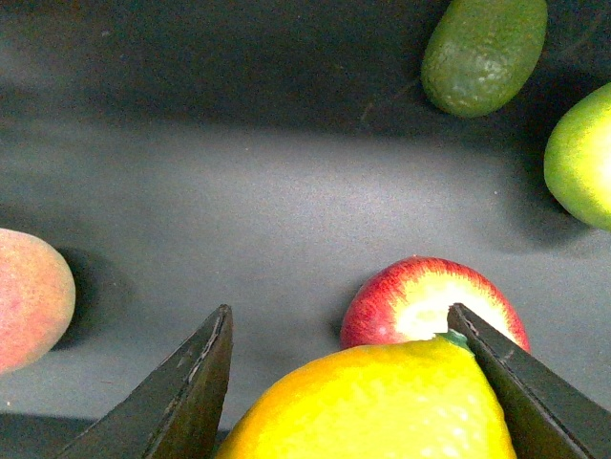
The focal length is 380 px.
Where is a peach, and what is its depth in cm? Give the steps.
Position in the image: (29, 297)
Edge pixels: (38, 238), (38, 359)
Apparent span = 359 - 238 = 121 px
Actual span ≈ 6.0 cm
Depth = focal length × actual span / apparent span = 380 × 6.0 / 121 = 18.8 cm
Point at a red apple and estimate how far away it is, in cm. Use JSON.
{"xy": [420, 297], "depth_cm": 17.2}
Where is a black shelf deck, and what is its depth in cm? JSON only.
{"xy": [240, 191], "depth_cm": 24.3}
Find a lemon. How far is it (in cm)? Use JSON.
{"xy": [382, 403], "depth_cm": 6.8}
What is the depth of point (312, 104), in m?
0.251
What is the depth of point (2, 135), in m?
0.243
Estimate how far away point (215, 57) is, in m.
0.257
